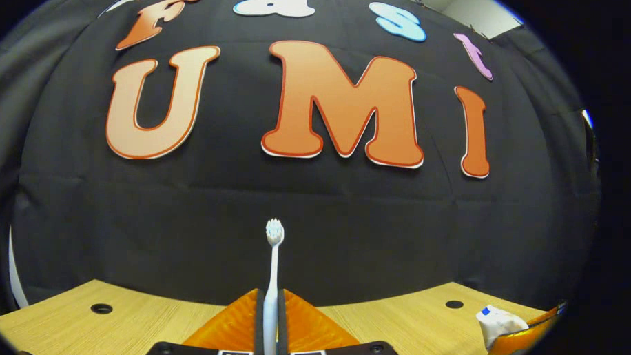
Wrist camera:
If I'm looking through this camera, how far away is the point at <143, 107>, in cm? Roughly is fine. Tell me briefly. Answer: Somewhere near 39 centimetres.
If I'm looking through this camera, how far away is the point at <120, 160>, in cm? Roughly is fine. Tell me briefly. Answer: Somewhere near 38 centimetres.
If I'm looking through this camera, how far away is the point at <311, 177>, in cm? Roughly is fine. Tell me briefly. Answer: Somewhere near 46 centimetres.
If I'm looking through this camera, how far away is the point at <127, 327>, in cm? Roughly is fine. Tell me briefly. Answer: Somewhere near 21 centimetres.
If I'm looking through this camera, how far away is the point at <228, 60>, in cm? Roughly is fine. Tell me briefly. Answer: Somewhere near 44 centimetres.
If I'm looking through this camera, how far away is the point at <190, 113>, in cm? Roughly is fine. Tell me briefly. Answer: Somewhere near 41 centimetres.
Taking depth into account, what's the distance between the point at <311, 177> and the point at <143, 107>, in cm? Roughly is fine. Tell me briefly. Answer: Estimated: 45 centimetres.
